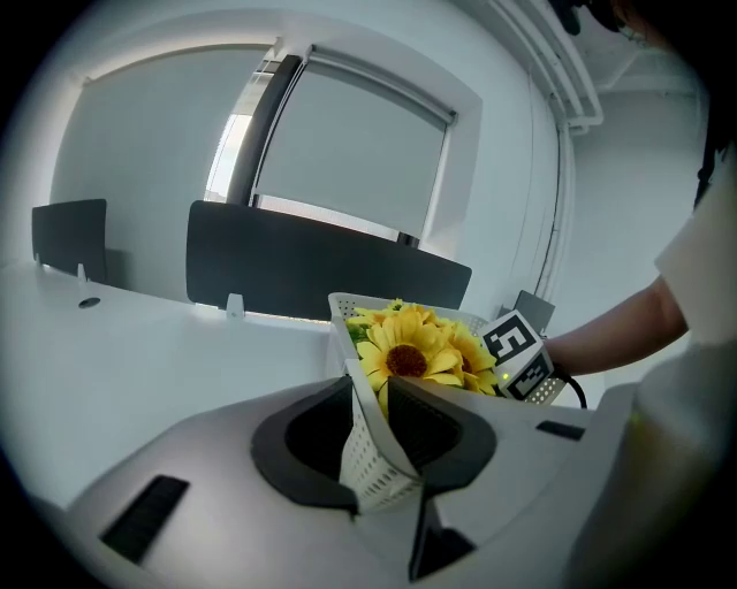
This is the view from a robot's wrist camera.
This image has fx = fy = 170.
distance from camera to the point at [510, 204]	643 mm
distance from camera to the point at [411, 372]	143 mm
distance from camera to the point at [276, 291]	367 mm
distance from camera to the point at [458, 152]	570 mm
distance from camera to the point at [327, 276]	392 mm
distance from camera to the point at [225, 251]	304 mm
